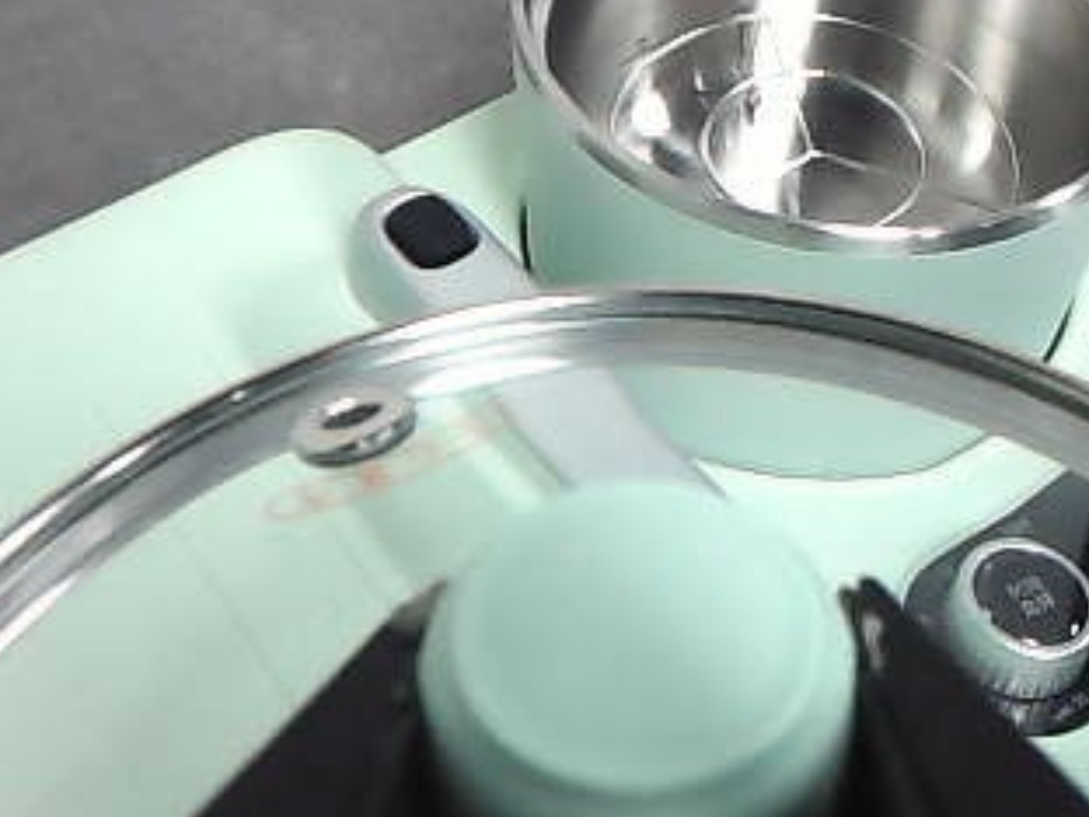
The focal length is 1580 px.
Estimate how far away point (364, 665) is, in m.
0.107
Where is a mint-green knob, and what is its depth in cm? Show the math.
Location: (640, 654)
Edges: (427, 714), (849, 714)
Size in the image = 849 − 427 = 422 px
Physical size ≈ 2.7 cm
Depth = focal length × physical size / size in the image = 1580 × 2.7 / 422 = 10.1 cm
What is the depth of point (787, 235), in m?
0.335
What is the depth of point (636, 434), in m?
0.270
